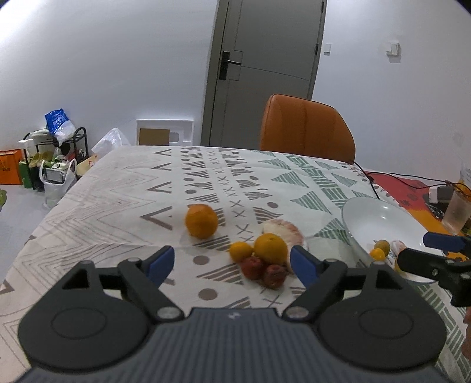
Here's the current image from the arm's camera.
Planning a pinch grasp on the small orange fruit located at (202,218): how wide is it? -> about 40 mm
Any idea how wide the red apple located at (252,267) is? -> about 24 mm
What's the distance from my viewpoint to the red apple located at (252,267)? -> about 216 mm
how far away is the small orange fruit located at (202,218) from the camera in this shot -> about 251 mm
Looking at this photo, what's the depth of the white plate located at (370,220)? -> about 330 mm
